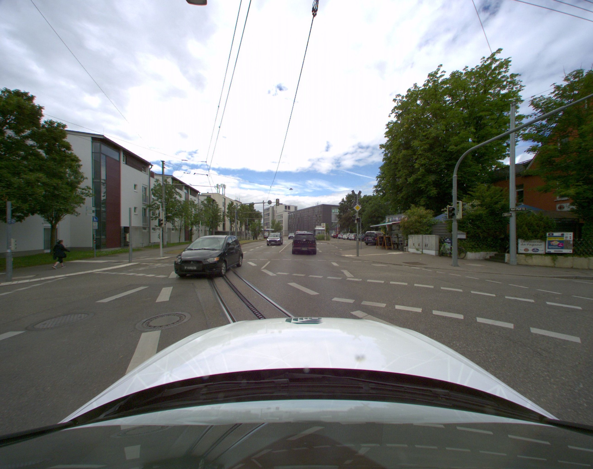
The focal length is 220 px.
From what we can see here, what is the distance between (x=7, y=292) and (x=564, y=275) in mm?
20344

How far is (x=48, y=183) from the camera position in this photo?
12.1 m

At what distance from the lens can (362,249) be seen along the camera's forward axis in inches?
806

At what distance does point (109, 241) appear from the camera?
2253cm

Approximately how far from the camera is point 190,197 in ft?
148

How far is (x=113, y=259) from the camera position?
17192 millimetres

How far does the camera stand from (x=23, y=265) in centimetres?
1331

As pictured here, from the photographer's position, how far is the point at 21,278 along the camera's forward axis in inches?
391

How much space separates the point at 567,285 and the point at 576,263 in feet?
21.1

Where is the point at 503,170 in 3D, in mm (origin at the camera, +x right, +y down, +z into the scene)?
(20015, -6152, 21896)

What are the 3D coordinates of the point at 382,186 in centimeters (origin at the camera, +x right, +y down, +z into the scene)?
(1069, -605, 2908)

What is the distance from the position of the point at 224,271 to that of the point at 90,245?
2131cm

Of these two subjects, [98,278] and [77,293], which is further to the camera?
[98,278]

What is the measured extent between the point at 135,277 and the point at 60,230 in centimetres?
1963

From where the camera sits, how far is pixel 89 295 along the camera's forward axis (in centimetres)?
585

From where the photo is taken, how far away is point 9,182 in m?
10.8

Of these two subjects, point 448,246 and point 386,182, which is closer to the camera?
point 448,246

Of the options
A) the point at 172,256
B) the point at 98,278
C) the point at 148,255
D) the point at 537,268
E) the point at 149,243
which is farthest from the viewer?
the point at 149,243

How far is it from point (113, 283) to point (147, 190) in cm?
2726

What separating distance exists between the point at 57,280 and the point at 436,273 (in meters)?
15.6

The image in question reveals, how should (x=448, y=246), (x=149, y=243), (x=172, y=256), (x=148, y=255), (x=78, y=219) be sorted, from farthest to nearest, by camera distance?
(x=149, y=243)
(x=78, y=219)
(x=148, y=255)
(x=172, y=256)
(x=448, y=246)

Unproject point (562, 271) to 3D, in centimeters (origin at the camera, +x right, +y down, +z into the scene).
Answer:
(1169, 170, 993)

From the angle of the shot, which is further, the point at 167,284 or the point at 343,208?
the point at 343,208
